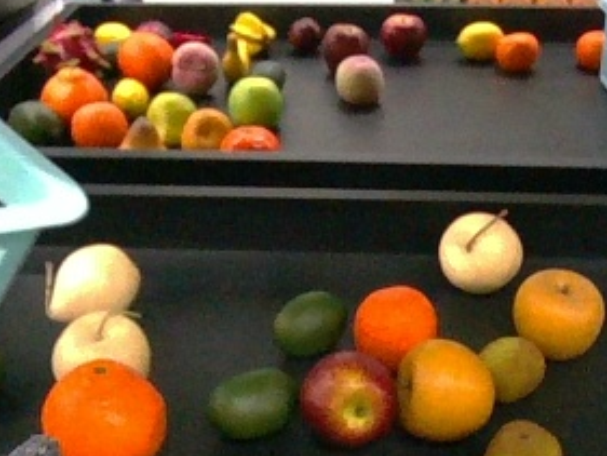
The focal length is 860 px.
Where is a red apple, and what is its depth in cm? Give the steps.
Pixel: (348, 403)
Endpoints: (301, 398), (396, 398)
Size in pixels = 396 - 301 = 95 px
Real size ≈ 7.8 cm
Distance = focal length * real size / size in pixels = 860 * 7.8 / 95 = 70.6 cm
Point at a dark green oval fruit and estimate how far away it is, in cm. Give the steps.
Pixel: (253, 403)
Endpoints: (207, 412), (297, 397)
Size in pixels = sqrt((297 - 207)^2 + (412 - 397)^2) = 91 px
Real size ≈ 7.6 cm
Distance = focal length * real size / size in pixels = 860 * 7.6 / 91 = 71.8 cm
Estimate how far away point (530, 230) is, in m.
0.969
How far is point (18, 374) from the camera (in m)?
0.805
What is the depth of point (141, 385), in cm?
68.1
